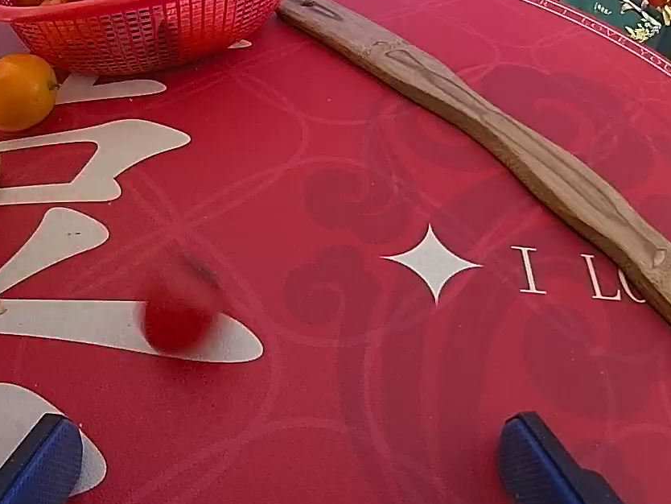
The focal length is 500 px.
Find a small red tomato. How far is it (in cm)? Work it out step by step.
Pixel: (181, 298)
Opposite edges: (146, 339), (212, 273)
Size in the image = sqrt((212 - 146)^2 + (339 - 273)^2) = 93 px
True size ≈ 2.7 cm
Distance from the camera = focal length * true size / size in the image = 500 * 2.7 / 93 = 14.5 cm
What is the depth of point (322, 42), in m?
0.222
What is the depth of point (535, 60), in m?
0.225
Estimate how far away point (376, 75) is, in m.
0.201
